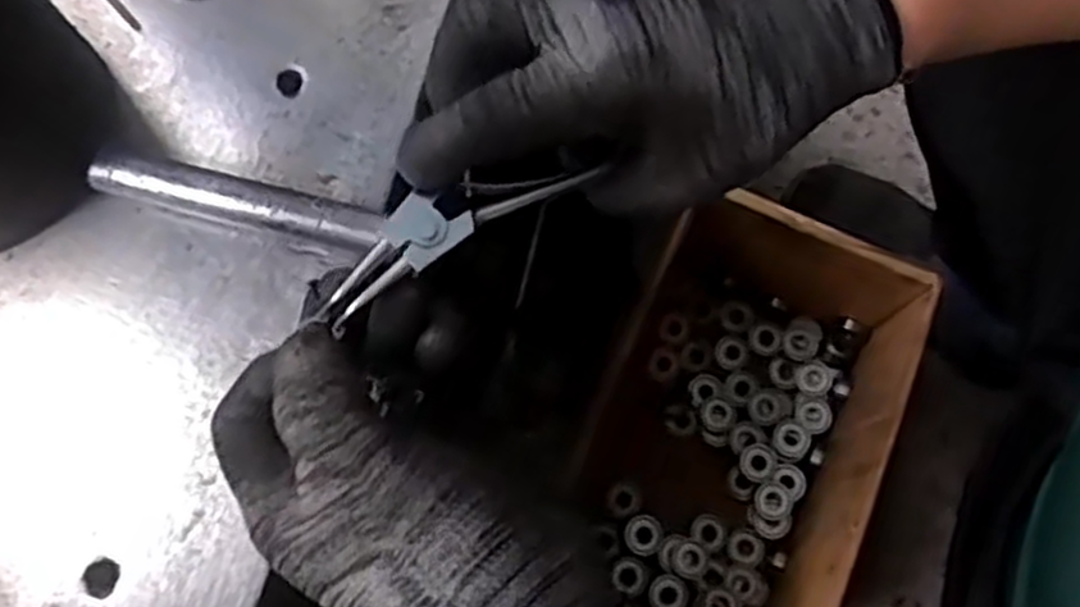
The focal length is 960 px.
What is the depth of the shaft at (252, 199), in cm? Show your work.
Endpoints: (90, 165), (376, 237)
Physical size ≈ 13.1 cm
Apparent size = √((376 - 90)² + (237 - 165)²) = 295 px
Depth = focal length · physical size / apparent size = 960 · 13.1 / 295 = 42.6 cm
